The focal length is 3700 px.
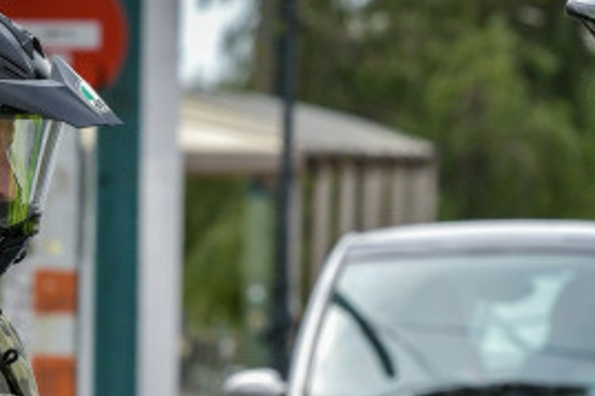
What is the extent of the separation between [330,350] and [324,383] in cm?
30

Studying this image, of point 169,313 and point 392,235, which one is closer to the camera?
point 392,235

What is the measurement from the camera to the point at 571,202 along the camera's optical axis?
191ft

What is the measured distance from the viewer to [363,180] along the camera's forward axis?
4360cm

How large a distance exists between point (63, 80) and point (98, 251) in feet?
52.9

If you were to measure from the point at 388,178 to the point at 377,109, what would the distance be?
1404 cm

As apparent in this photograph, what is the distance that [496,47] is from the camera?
56619 millimetres

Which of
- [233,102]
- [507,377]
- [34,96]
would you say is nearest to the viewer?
[34,96]

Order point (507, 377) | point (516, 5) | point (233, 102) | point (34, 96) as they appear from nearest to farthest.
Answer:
1. point (34, 96)
2. point (507, 377)
3. point (233, 102)
4. point (516, 5)

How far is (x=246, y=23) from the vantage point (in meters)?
53.6

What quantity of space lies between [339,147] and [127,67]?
1777 centimetres

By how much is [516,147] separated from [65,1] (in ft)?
133

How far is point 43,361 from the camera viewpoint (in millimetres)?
17341

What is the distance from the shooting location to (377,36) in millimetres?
56774

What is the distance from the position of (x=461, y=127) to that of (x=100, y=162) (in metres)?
36.1

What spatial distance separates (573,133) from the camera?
5776 cm

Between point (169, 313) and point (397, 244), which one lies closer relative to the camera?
point (397, 244)

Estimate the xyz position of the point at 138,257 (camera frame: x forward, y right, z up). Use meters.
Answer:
(21.51, -0.93, -0.35)

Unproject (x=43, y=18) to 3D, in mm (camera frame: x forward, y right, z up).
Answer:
(16374, -1123, 791)

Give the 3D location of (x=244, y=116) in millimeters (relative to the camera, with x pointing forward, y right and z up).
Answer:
(36860, -528, 814)

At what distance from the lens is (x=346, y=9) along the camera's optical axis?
2185 inches

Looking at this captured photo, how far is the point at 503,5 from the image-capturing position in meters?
59.4

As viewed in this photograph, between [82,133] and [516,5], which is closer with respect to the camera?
[82,133]
